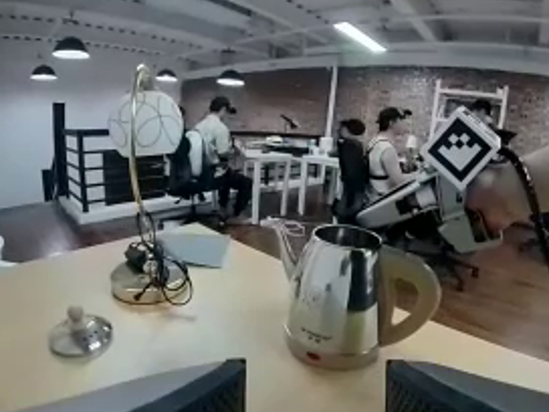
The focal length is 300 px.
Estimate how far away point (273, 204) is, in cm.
400.7
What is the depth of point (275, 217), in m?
3.56
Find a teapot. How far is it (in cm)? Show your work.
Location: (344, 277)
Edge pixels: (293, 295), (438, 295)
Apparent size = 438 - 293 = 145 px
True size ~ 19.4 cm
Depth = focal length * true size / apparent size = 300 * 19.4 / 145 = 40.1 cm
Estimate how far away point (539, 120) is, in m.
3.82
